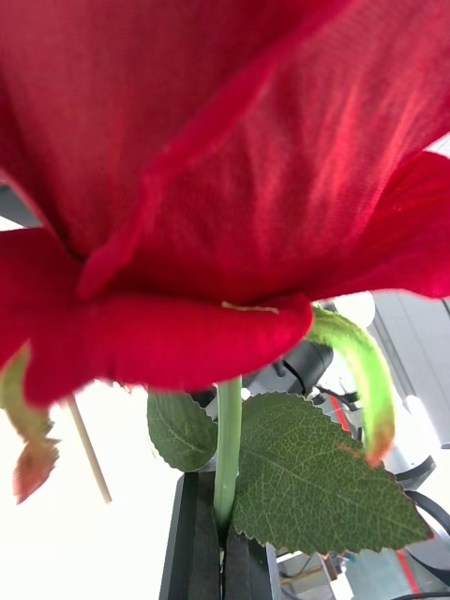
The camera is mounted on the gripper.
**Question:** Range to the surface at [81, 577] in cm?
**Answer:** By my estimate, the surface at [81, 577] is 45.1 cm from the camera.

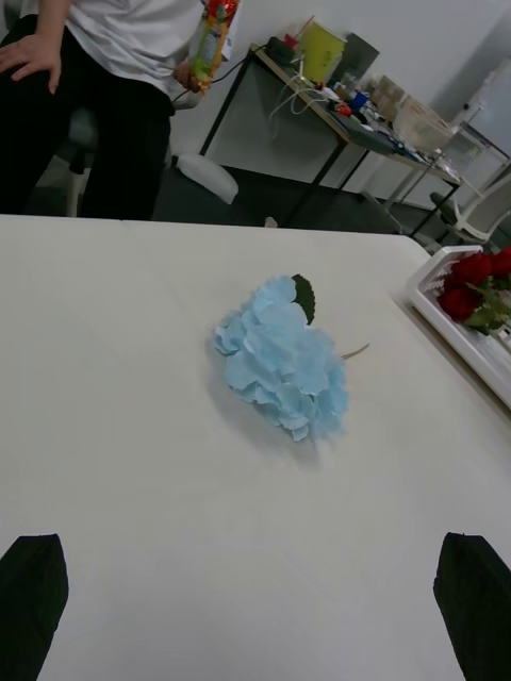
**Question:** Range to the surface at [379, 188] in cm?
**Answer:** By my estimate, the surface at [379, 188] is 385.8 cm from the camera.

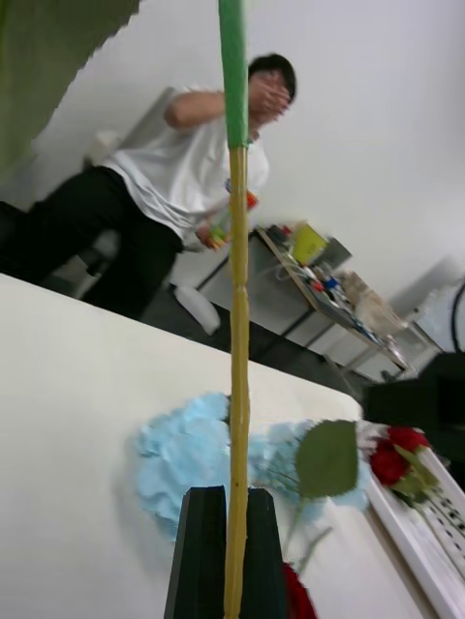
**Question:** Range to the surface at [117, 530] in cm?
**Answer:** By my estimate, the surface at [117, 530] is 31.8 cm from the camera.

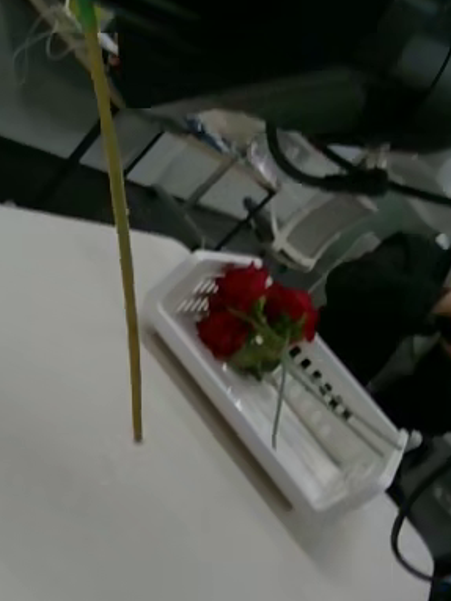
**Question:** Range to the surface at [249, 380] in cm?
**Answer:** By my estimate, the surface at [249, 380] is 92.1 cm from the camera.

